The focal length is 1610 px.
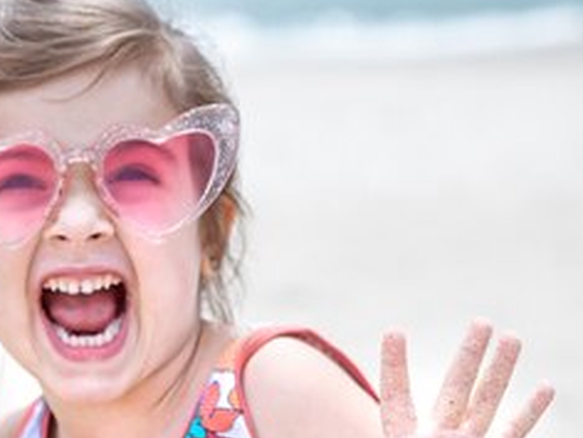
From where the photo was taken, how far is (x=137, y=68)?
2.06m

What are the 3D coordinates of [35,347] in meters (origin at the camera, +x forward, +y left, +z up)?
(1.97, 0.32, -0.16)

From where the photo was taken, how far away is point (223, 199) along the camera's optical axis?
2.21m

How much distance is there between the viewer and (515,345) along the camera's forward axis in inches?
66.3

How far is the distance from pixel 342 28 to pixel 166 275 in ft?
94.0

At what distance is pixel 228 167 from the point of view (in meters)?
2.05

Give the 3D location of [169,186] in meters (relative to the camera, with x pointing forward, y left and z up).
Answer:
(1.98, 0.15, 0.04)

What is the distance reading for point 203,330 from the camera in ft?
7.01

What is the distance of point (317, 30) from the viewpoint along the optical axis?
29.3 m

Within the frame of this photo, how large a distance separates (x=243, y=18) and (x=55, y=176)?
101ft

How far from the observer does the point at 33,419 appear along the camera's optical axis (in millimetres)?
2162

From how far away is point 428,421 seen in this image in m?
1.72

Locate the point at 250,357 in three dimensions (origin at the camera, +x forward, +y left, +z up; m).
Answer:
(2.00, 0.05, -0.17)

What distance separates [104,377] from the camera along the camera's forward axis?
193 centimetres

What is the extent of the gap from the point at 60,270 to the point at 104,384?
0.15m

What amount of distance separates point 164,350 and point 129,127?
0.28 metres

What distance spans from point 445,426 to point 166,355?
430 millimetres

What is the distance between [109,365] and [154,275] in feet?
0.40
